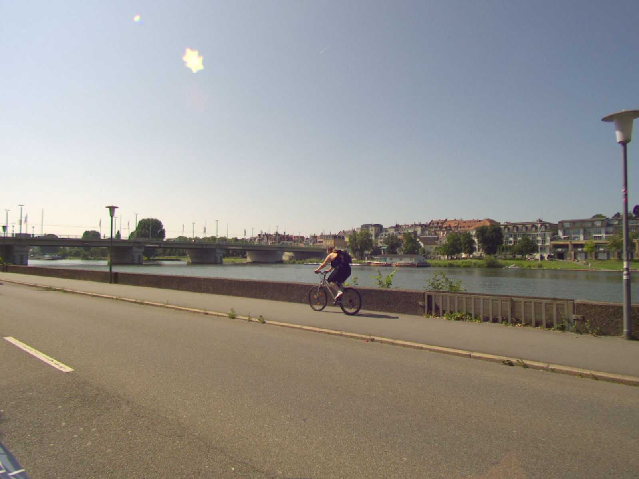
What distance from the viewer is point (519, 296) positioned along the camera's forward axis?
8.61 m

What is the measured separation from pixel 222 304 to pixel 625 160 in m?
10.5

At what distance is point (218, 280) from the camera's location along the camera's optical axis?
15.3 meters

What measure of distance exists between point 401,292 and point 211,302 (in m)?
6.62

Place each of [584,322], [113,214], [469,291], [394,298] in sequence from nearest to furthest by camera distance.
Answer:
[584,322]
[469,291]
[394,298]
[113,214]

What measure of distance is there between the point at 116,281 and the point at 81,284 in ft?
15.1

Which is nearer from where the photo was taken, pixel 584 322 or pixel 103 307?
pixel 584 322

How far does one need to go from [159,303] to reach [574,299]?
1119 centimetres

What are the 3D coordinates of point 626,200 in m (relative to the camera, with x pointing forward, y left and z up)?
(7.30, -5.40, 0.68)

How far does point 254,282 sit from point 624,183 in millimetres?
10475

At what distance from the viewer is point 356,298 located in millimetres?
9796

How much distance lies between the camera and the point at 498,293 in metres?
8.88

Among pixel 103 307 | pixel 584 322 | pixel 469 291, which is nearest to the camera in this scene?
pixel 584 322

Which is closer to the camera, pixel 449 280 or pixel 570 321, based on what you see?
pixel 570 321

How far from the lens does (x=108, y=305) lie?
13145mm

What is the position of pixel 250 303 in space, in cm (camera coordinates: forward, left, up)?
(1265, 222, -201)

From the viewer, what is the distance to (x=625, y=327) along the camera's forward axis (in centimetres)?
739

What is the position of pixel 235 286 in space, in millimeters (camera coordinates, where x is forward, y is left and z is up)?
(13998, 2971, -1609)

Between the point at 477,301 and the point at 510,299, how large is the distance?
652 mm

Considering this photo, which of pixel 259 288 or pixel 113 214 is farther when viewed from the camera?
pixel 113 214

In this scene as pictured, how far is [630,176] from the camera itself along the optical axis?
24.1 ft

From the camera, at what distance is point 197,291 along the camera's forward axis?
50.7 feet

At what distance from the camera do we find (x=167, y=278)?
1719cm
